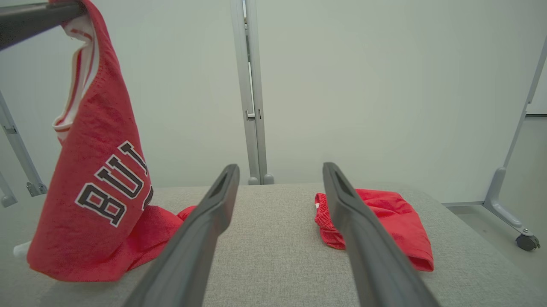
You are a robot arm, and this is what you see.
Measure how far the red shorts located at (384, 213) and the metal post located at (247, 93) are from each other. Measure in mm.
545 millimetres
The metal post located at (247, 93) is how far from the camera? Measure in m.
0.702 metres
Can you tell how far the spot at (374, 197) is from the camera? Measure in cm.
35.8 centimetres
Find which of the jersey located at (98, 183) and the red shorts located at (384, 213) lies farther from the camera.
The red shorts
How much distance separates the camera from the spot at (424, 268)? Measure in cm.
24.9 centimetres
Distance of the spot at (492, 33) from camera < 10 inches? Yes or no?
No
